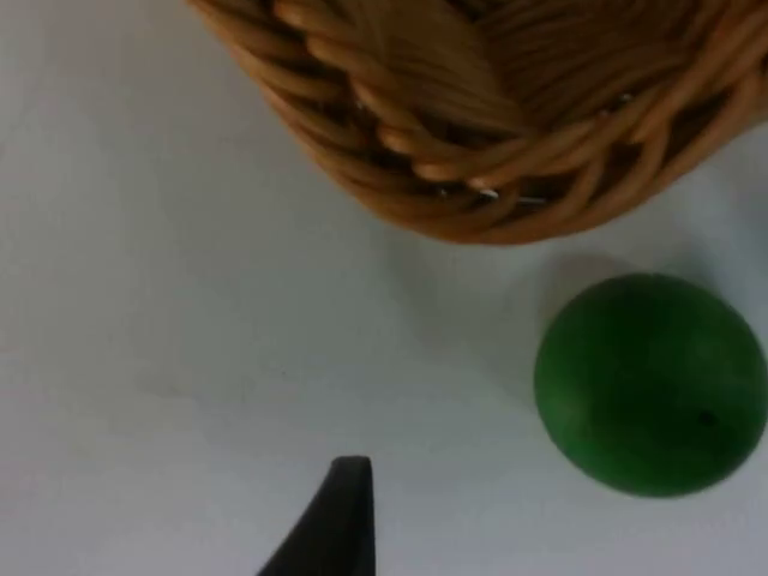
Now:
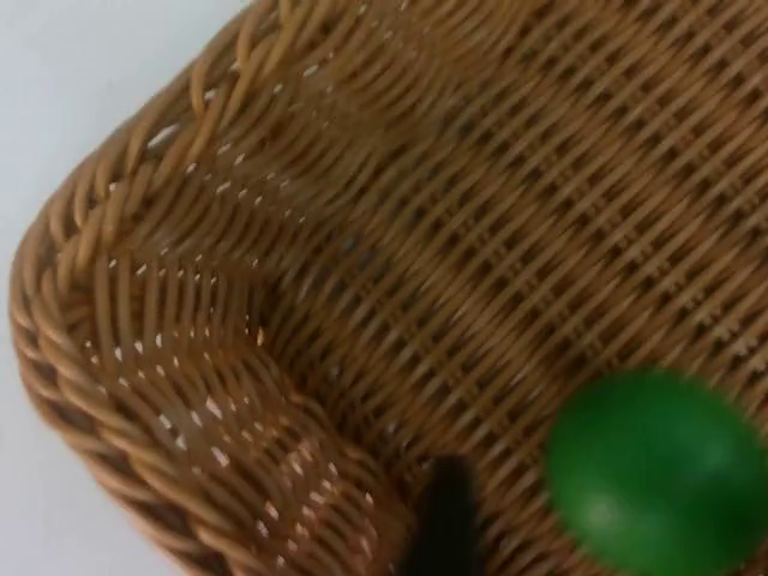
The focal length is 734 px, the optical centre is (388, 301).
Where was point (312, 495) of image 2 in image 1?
on the gripper
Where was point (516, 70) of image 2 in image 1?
out of view
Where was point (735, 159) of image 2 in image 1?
out of view
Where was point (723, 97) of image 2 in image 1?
out of view
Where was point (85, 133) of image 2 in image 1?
out of view
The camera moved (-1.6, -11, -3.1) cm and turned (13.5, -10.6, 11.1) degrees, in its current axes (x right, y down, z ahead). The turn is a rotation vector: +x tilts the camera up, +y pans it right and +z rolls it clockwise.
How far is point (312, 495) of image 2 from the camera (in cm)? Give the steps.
Match in image 1: it moves with the camera, so can't triangulate
Depth ≈ 10.1 cm
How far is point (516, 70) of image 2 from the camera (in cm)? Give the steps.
Match in image 1: out of view, so can't triangulate
Depth ≈ 19.1 cm
